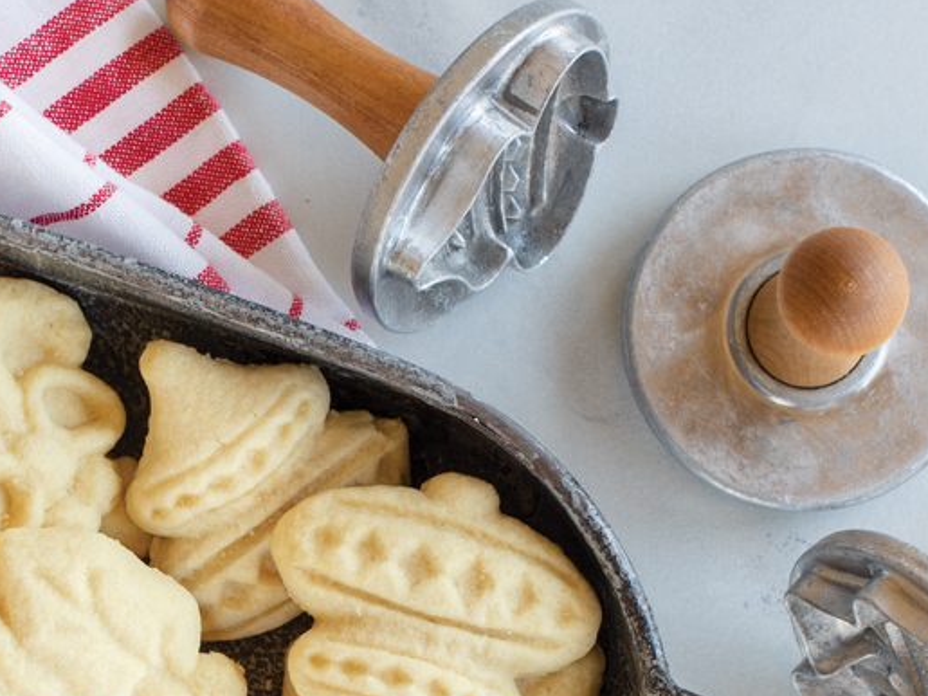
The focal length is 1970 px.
Roughly how far is the bell shaped cookie at (424, 624) from the metal stamp disc at (750, 399) in the actual scene? Use cm.
Answer: Around 10.4 centimeters.
